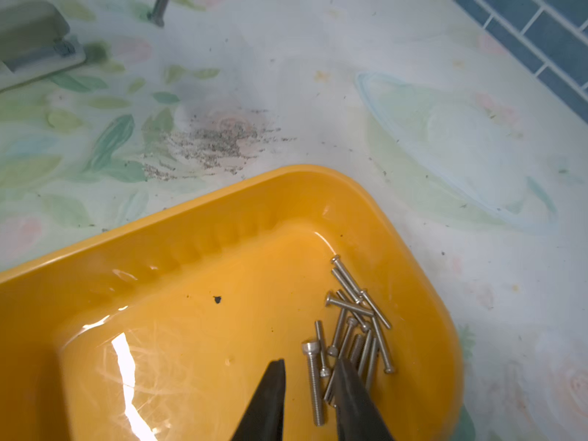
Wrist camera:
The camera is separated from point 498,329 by 21 cm.
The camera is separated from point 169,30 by 32 cm.
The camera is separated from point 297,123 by 28 cm.
